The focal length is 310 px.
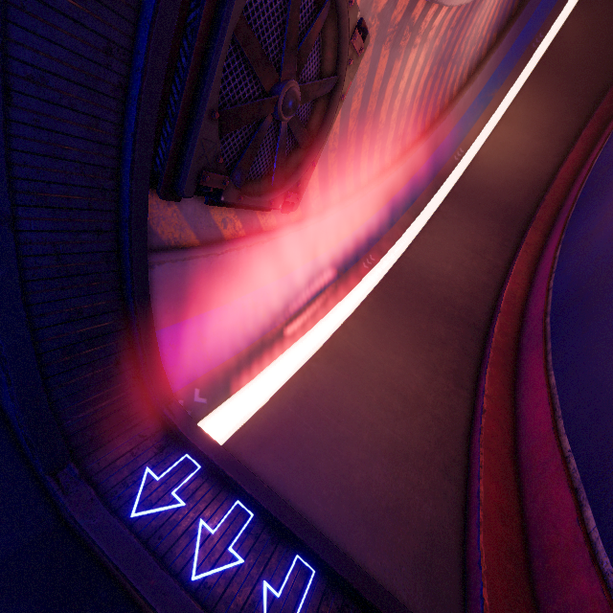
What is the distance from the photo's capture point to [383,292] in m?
16.8

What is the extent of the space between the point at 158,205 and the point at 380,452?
29.8 feet

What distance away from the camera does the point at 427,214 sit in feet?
77.7

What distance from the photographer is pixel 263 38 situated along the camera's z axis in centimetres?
663

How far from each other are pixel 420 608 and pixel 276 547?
3461mm

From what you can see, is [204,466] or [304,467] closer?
[204,466]

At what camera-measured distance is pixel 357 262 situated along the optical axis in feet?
56.1

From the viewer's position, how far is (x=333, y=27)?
26.3 feet

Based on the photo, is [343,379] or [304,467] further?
[343,379]

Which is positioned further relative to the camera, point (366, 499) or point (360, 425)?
point (360, 425)

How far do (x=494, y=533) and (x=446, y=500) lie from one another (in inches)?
49.2

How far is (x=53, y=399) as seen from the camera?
517 centimetres

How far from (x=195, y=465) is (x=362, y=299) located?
39.8ft

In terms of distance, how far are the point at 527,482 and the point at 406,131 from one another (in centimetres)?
2035

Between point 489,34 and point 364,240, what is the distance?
22.4 meters

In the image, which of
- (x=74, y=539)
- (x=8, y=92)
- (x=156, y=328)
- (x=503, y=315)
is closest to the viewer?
(x=8, y=92)

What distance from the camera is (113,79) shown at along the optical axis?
4.82 m

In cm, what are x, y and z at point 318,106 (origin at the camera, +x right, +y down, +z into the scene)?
(38, -627, 962)

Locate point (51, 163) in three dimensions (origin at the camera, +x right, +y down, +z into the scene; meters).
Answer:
(-3.83, -2.15, 4.60)

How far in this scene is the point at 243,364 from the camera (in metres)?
9.35

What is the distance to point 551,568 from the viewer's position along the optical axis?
691 cm

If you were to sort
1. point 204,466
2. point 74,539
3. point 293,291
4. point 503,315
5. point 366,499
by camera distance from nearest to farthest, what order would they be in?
point 74,539 < point 204,466 < point 366,499 < point 293,291 < point 503,315

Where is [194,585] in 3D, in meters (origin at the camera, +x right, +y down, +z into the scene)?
(-1.70, 4.26, 4.68)
